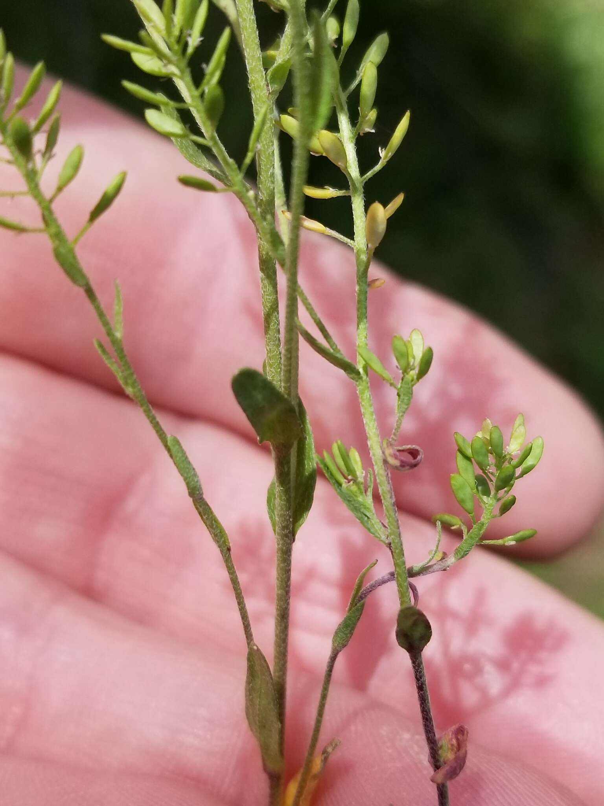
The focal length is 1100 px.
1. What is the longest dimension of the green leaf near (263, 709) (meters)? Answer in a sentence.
Measured end to end, the green leaf near (263, 709) is approximately 0.013m.
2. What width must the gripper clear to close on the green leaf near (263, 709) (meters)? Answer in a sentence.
The breadth of the green leaf near (263, 709) is about 0.003m.
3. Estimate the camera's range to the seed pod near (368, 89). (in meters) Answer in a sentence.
Measured from the camera, the seed pod near (368, 89) is 0.090m away.
